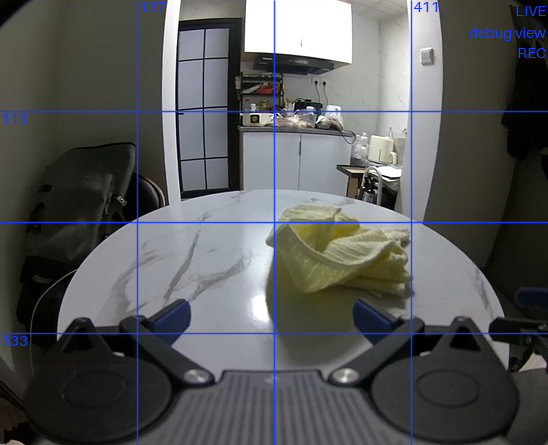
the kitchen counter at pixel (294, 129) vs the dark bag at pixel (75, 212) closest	The dark bag
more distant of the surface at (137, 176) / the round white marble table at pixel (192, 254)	The surface at (137, 176)
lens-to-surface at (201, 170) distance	2.483 m
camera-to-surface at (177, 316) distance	0.122 m
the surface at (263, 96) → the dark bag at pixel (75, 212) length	2.084 m
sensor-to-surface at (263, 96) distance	2.108 m
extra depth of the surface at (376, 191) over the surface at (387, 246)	1.080 m
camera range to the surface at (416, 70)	0.905 m
